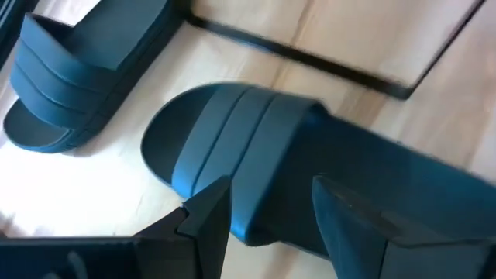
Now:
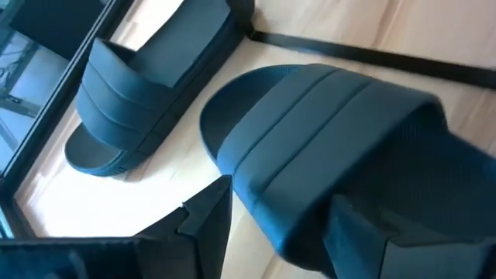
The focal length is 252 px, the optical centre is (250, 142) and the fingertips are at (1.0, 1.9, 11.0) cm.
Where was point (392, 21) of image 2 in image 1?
[308, 20]
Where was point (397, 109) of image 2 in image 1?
[295, 114]
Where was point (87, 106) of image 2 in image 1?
[25, 87]
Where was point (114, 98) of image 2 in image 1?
[56, 81]
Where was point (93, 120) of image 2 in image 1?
[34, 101]
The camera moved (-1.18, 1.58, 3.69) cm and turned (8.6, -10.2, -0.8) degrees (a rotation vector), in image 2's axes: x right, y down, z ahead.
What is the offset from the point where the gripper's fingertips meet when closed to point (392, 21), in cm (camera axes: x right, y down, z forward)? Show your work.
Match in image 1: (308, 20)
Lens distortion: small
Corrected for the turn = (308, 20) rotated by (-8.6, 10.2, 0.8) degrees = (354, 60)
Parallax in y = 60 - 21 = 39 px
Pixels from centre = 60 - 142 = -82 px
Depth = (focal length × move down - pixels from centre × move ahead) / parallax = (252 × 1.58 - (-82) × 3.69) / 39 = (398.16 - (-302.58)) / 39 = 700.74 / 39 = 18.0 cm
Right of the camera ≈ 10.3 cm
Down from the camera ≈ -8.8 cm
Offset = (right, down, depth) - fingertips = (10.3, -8.8, 18.0) - (1.0, 1.9, 11.0) = (9.3, -10.7, 7.0) cm
Would the fingertips close on that exact spot? no
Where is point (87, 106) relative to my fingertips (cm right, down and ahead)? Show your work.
Match in image 1: (25, 87)
Lens distortion: small
Corrected for the turn = (25, 87) rotated by (-8.6, 10.2, 0.8) degrees = (99, 128)
Parallax in y = 128 - 106 = 22 px
Pixels from centre = 128 - 142 = -14 px
Depth = (focal length × move down - pixels from centre × move ahead) / parallax = (252 × 1.58 - (-14) × 3.69) / 22 = (398.16 - (-51.66)) / 22 = 449.82 / 22 = 20.4 cm
Right of the camera = (x - centre x) × depth / focal length = (87 - 250) × 20.4 / 252 = -13.2 cm
Down from the camera = (y - centre y) × depth / focal length = (106 - 142) × 20.4 / 252 = -2.9 cm
Offset = (right, down, depth) - fingertips = (-13.2, -2.9, 20.4) - (1.0, 1.9, 11.0) = (-14.2, -4.8, 9.4) cm
Would the fingertips close on that exact spot? no
